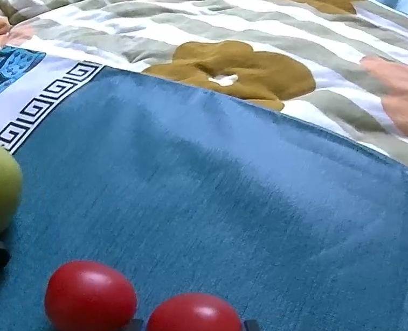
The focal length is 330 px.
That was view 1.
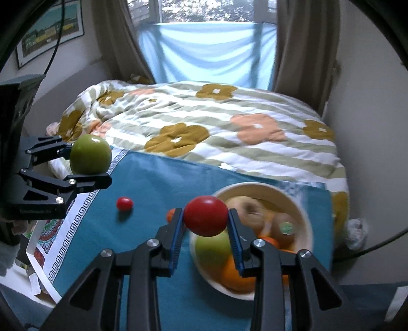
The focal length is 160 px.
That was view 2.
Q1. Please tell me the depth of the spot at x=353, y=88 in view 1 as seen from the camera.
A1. About 54.3 cm.

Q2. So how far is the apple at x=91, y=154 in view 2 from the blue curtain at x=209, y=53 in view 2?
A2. About 147.2 cm.

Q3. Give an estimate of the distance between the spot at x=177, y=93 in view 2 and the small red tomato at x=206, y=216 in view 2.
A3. About 111.4 cm.

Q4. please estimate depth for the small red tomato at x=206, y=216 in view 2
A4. About 10.3 cm.

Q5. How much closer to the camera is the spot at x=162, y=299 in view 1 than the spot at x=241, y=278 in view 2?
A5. 4.0 cm.

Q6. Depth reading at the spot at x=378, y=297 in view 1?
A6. About 12.7 cm.

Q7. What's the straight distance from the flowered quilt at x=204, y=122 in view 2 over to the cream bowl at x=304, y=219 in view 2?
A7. About 65.9 cm.

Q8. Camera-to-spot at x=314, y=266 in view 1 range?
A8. About 13.8 cm.

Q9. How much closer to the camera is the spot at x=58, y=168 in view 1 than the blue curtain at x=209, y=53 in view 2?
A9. 94.9 cm.

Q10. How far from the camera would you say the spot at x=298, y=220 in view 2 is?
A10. About 23.4 cm.

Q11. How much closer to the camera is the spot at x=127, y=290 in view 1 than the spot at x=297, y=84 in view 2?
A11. 86.5 cm.

